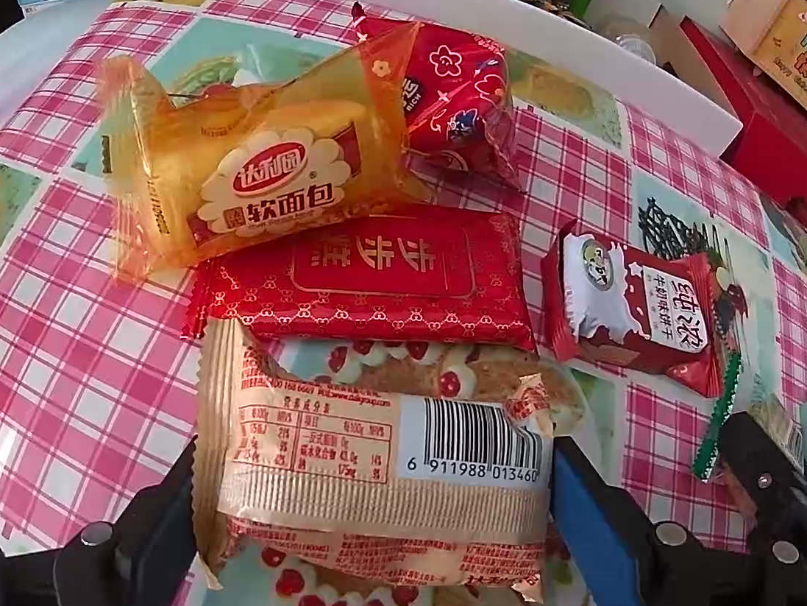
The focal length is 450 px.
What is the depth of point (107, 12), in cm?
19.5
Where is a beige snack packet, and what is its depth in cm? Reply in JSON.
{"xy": [387, 487], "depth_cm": 9.0}
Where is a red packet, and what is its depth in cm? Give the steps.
Pixel: (436, 275)
Edges: (201, 266), (522, 280)
Span in the image = sqrt((522 - 201)**2 + (280 - 266)**2) = 321 px
Physical span ~ 11.0 cm
Depth = focal length * physical span / span in the image = 450 * 11.0 / 321 = 15.4 cm
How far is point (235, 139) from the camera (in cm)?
10.6
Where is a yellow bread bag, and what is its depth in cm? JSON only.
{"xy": [235, 168], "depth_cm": 10.4}
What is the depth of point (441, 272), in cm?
14.9
